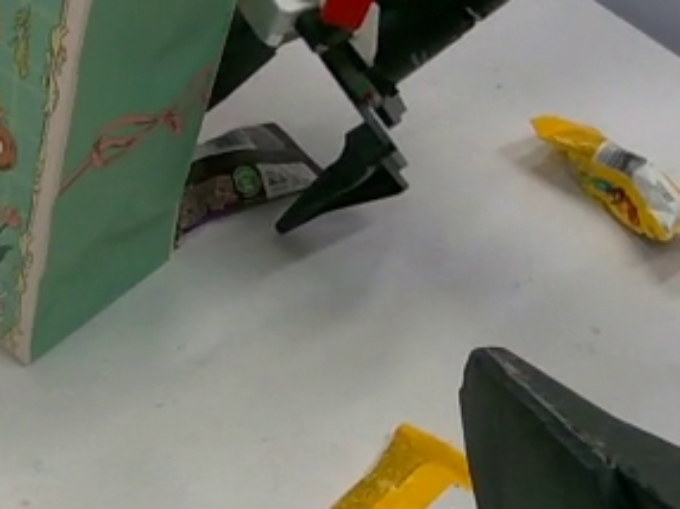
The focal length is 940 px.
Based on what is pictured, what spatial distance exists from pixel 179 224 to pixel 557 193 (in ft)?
0.886

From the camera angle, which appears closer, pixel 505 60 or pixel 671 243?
pixel 671 243

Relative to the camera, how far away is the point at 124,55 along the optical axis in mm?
353

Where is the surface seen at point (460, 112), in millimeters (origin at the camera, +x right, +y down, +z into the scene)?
(85, -102, 690)

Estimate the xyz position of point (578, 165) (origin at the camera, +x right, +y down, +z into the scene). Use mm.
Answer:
(159, -60, 646)

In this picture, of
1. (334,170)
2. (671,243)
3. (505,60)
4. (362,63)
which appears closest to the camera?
(362,63)

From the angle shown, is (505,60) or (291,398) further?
(505,60)

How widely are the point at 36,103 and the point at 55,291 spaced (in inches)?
4.21

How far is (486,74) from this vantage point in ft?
2.411

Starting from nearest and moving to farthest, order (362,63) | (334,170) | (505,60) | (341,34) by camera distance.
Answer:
1. (341,34)
2. (362,63)
3. (334,170)
4. (505,60)

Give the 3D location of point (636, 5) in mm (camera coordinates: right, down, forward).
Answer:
(271, -230, 895)

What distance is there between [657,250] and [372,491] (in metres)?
0.300

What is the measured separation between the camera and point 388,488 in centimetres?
43.8

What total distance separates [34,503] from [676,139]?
550 millimetres

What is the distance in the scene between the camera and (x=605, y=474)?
0.306 feet

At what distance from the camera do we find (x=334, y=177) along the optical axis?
50.5 centimetres

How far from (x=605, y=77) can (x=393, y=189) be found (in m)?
0.319

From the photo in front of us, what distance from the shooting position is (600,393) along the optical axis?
1.767 ft

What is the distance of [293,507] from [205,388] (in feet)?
0.248

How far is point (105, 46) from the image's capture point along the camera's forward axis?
1.112 ft

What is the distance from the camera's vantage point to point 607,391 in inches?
21.31

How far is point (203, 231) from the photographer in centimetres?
54.4
